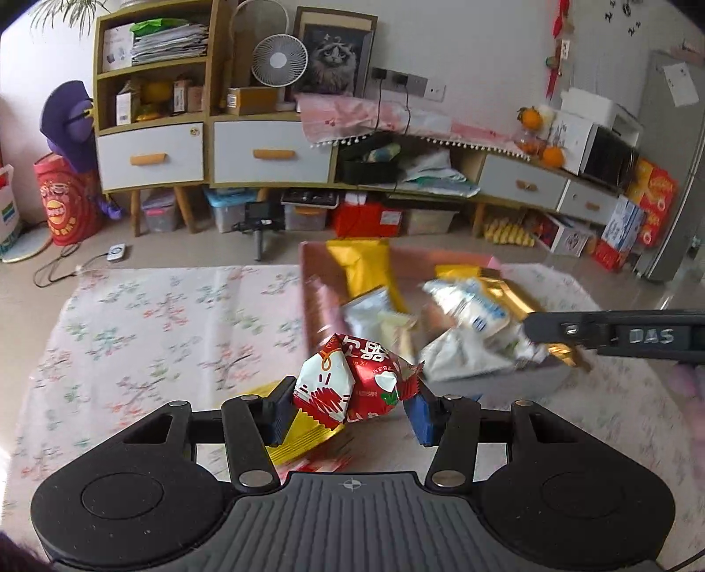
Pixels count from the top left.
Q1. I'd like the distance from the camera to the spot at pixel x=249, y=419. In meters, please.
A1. 0.09

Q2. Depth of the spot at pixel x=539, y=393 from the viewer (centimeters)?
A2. 28

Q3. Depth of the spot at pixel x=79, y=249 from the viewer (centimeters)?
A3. 86

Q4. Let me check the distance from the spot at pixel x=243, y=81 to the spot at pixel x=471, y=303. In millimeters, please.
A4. 985

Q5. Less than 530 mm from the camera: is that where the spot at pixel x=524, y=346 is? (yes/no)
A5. yes

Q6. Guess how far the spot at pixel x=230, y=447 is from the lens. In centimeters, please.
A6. 7

